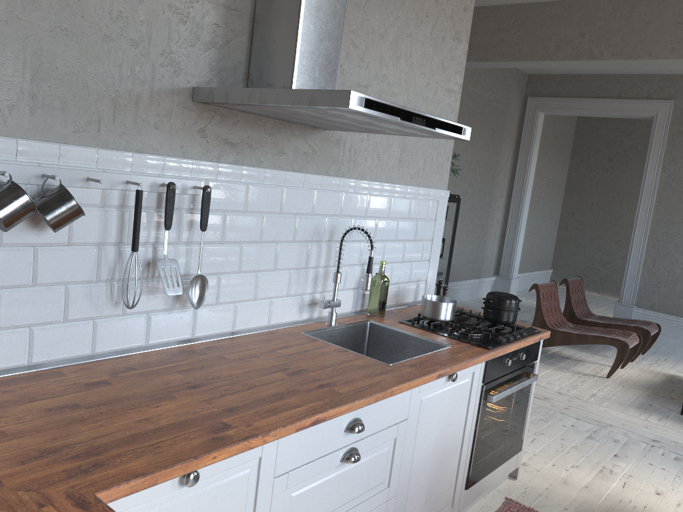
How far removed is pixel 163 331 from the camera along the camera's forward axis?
2089 mm

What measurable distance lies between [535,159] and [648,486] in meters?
6.06

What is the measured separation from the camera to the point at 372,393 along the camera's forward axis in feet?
6.23

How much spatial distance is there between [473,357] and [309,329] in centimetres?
71

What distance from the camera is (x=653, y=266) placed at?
7.66 metres

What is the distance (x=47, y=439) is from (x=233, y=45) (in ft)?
4.77

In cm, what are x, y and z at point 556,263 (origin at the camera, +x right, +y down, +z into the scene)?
(347, 13, 1081)

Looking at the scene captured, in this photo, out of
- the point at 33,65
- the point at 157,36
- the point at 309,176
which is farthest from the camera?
the point at 309,176

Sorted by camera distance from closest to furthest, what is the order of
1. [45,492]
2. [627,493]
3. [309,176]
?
[45,492]
[309,176]
[627,493]

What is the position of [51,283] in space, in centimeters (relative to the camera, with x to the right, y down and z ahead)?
(-93, 8, 175)

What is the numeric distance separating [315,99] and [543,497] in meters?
2.46

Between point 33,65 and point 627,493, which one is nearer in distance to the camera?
point 33,65

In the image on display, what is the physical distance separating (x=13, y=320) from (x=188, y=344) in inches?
23.5

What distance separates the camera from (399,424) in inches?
83.1

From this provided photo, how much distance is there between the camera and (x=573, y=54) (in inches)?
205

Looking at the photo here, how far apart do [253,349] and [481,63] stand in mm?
4514

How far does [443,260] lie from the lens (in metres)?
6.41

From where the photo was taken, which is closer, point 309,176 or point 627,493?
point 309,176

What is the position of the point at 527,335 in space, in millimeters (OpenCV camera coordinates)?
(803, 395, 2949)

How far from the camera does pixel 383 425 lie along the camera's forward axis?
2.03m

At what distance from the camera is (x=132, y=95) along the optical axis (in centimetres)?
188

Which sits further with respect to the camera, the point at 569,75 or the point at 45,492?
the point at 569,75

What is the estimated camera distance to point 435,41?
316cm
